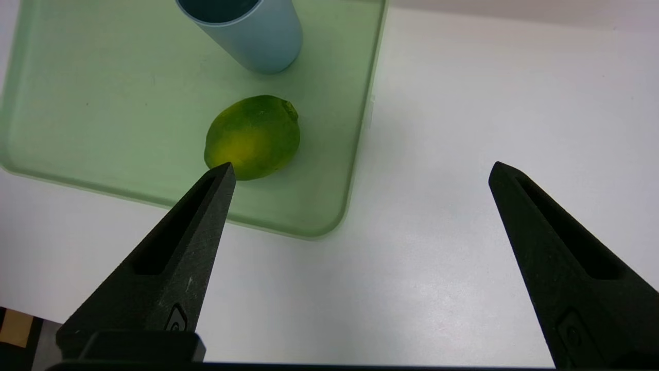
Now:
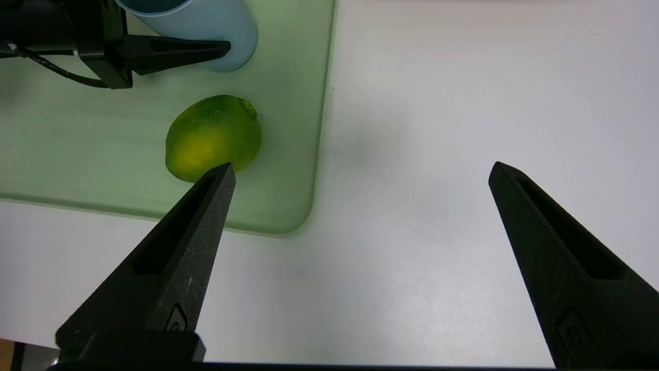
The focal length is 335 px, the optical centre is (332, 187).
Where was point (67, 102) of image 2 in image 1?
[115, 92]
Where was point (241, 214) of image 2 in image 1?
[274, 215]
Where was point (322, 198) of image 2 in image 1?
[355, 204]
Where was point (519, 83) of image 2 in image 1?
[565, 103]
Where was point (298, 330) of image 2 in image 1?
[321, 333]
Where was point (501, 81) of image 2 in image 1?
[546, 100]
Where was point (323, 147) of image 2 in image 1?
[360, 154]
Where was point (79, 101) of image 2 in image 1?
[127, 92]
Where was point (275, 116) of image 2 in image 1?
[314, 119]
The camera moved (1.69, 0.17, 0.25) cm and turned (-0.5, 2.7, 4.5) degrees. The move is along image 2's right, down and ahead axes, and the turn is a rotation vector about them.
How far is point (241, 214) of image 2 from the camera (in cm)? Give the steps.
Match in image 1: (274, 215)
Lens distortion: small
With the camera's turn undone = (274, 215) rotated by (0.5, -2.7, -4.5) degrees = (260, 217)
Shift in x = 260 - 241 = 19 px
Pixels from centre = 260 - 332 = -72 px
Depth = (focal length * move right - pixels from centre * move ahead) / shift = (335 * 1.69 - (-72) * 0.25) / 19 = (566.15 - (-18)) / 19 = 584.15 / 19 = 30.7 cm
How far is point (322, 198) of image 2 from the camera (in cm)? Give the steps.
Match in image 1: (355, 204)
Lens distortion: small
With the camera's turn undone = (355, 204) rotated by (0.5, -2.7, -4.5) degrees = (340, 200)
Shift in x = 340 - 322 = 18 px
Pixels from centre = 340 - 332 = 8 px
Depth = (focal length * move right - pixels from centre * move ahead) / shift = (335 * 1.69 - 8 * 0.25) / 18 = (566.15 - 2) / 18 = 564.15 / 18 = 31.3 cm
